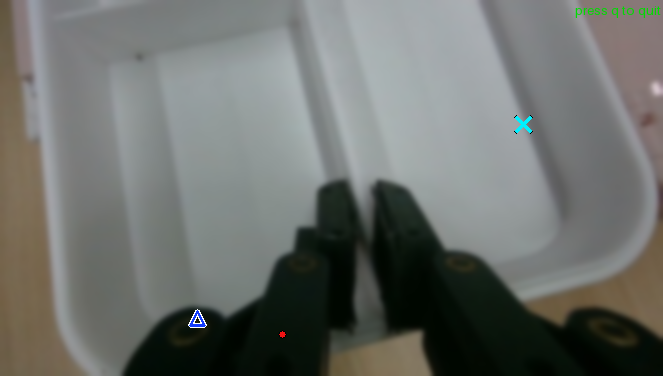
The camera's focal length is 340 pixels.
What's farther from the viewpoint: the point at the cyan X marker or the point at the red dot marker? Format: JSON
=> {"value": "point at the cyan X marker"}
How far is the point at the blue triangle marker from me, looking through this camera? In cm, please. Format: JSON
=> {"value_cm": 5.8}
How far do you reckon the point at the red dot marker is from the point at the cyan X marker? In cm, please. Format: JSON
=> {"value_cm": 18.4}
